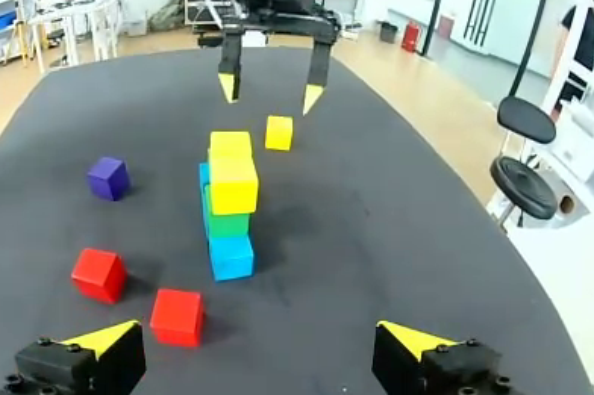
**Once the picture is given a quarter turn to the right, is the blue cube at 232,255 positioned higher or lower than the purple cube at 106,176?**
Lower.

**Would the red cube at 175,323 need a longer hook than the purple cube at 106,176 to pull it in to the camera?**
No.

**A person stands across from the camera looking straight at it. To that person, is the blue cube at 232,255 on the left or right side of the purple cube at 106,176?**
Left.

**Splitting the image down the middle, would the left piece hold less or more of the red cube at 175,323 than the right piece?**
More.

